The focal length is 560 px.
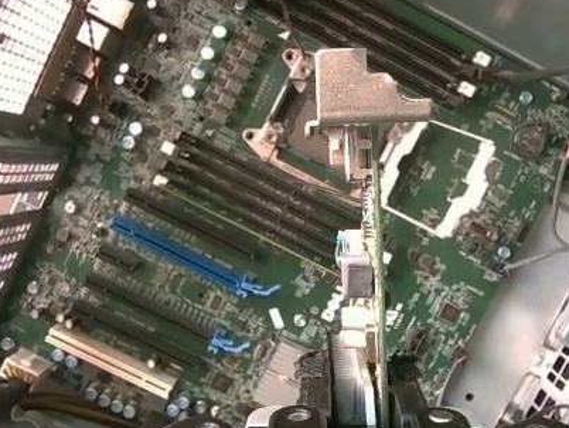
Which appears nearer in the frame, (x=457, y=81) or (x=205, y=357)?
(x=457, y=81)

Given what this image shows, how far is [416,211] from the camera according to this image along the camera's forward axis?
1.172ft

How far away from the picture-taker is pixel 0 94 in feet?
0.973

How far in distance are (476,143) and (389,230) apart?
0.258 ft

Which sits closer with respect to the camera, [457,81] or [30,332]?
[457,81]

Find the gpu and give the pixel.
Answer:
(365, 277)

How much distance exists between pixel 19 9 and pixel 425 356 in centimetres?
30.7

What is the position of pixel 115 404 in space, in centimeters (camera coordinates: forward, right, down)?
(37.1, -11.0, 12.4)

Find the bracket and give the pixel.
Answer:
[357,99]

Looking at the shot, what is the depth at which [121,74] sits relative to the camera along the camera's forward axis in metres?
0.354

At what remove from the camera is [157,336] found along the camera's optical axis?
1.215 feet

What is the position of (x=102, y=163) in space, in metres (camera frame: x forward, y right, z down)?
(0.364, -0.115, -0.032)

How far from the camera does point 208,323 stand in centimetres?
36.9

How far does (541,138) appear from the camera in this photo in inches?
13.57

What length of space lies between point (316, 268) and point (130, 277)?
120 millimetres

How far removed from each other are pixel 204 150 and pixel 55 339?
152mm

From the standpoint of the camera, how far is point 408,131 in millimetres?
344

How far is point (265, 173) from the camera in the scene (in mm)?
357
